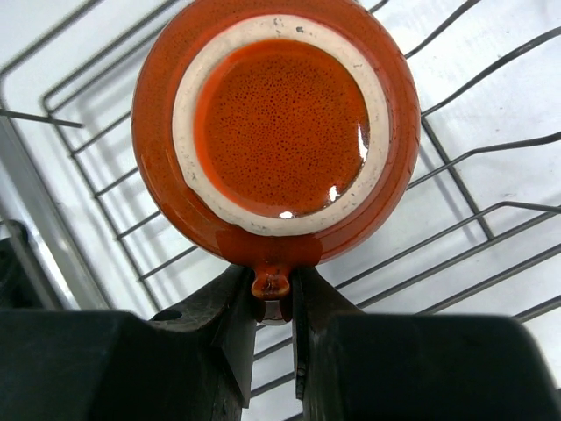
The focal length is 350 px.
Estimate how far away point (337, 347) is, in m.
0.032
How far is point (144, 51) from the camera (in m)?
0.227
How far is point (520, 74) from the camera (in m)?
0.192
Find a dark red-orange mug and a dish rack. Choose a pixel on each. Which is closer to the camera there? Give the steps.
Dark red-orange mug: pixel (275, 107), depth ≈ 8.7 cm
Dish rack: pixel (468, 243), depth ≈ 20.4 cm
Compare the depths: 8.7 < 20.4
Closer: dark red-orange mug
